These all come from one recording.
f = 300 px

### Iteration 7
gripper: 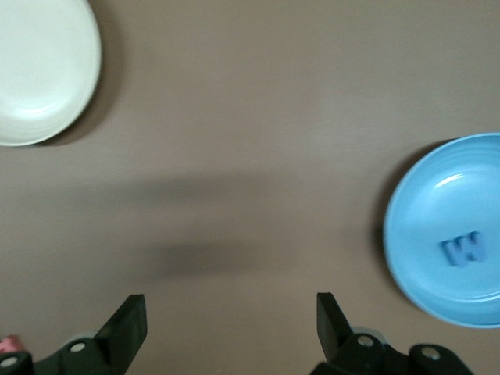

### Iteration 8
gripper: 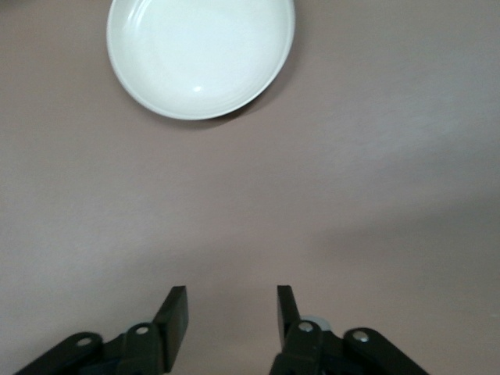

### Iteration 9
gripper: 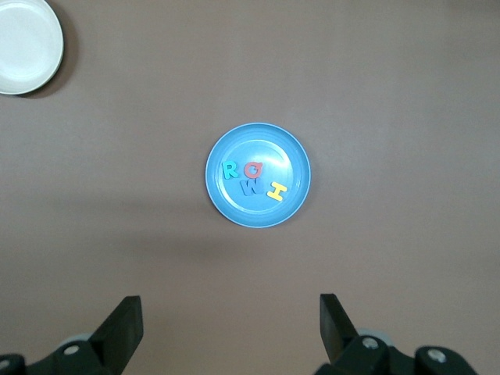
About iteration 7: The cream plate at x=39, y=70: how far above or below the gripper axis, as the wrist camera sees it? 17.2cm up
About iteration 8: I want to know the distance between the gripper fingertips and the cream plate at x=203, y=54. 27.7cm
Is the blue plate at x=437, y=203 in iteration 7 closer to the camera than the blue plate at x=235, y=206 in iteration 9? yes
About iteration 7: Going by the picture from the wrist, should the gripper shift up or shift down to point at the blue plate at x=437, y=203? up
